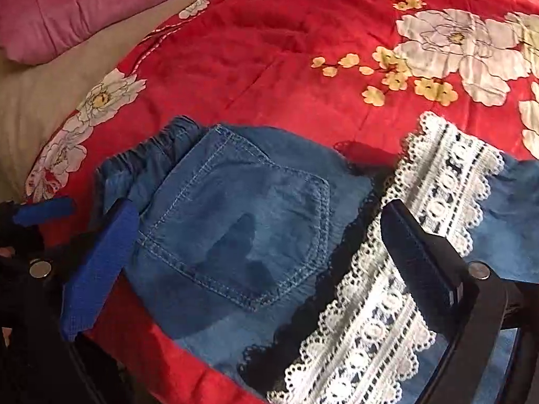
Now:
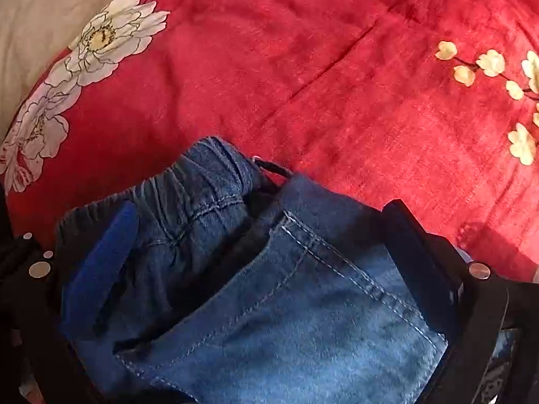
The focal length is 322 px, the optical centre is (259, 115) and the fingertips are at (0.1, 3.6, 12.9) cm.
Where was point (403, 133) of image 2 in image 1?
[292, 108]
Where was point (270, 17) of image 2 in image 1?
[210, 69]
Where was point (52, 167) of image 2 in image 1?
[75, 177]
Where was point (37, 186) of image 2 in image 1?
[64, 191]
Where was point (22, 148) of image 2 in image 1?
[50, 169]
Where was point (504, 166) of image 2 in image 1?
[361, 109]
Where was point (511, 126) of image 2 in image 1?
[364, 89]
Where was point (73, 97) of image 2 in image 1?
[87, 133]
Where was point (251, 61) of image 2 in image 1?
[201, 94]
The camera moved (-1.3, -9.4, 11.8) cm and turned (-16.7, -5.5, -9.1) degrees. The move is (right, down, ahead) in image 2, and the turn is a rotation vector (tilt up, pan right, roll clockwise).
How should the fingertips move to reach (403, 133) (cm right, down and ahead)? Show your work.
Match in image 1: (292, 108)
Lens distortion: small
Without the rotation = (292, 108) rotated by (16.7, 5.5, 9.1) degrees = (335, 19)
Disparity in y = 19 - 133 = -114 px
Pixels from centre = 19 - 115 = -96 px
Depth = (focal length × move down - pixels from centre × move ahead) / disparity = (322 × (-9.4) - (-96) × 11.8) / (-114) = (-3026.8 - (-1132.8)) / (-114) = -1894 / (-114) = 16.6 cm
Right of the camera ≈ 8.0 cm
Down from the camera ≈ 1.0 cm
From the fingertips = (right, down, depth) - fingertips = (8.0, 1.0, 16.6) - (0.1, 3.6, 12.9) = (7.9, -2.6, 3.7) cm
Is that point where the fingertips would close? no
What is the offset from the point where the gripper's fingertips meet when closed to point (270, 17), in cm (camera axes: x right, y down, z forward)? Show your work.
Match in image 1: (210, 69)
Lens distortion: small
Without the rotation = (210, 69) rotated by (16.7, 5.5, 9.1) degrees = (255, -38)
Disparity in y = -38 - 17 = -55 px
Pixels from centre = -38 - 115 = -153 px
Depth = (focal length × move down - pixels from centre × move ahead) / disparity = (322 × (-9.4) - (-153) × 11.8) / (-55) = (-3026.8 - (-1805.4)) / (-55) = -1221.4 / (-55) = 22.2 cm
Right of the camera ≈ 0.8 cm
Down from the camera ≈ -7.0 cm
From the fingertips = (right, down, depth) - fingertips = (0.8, -7.0, 22.2) - (0.1, 3.6, 12.9) = (0.7, -10.6, 9.3) cm
Is that point where the fingertips would close? no
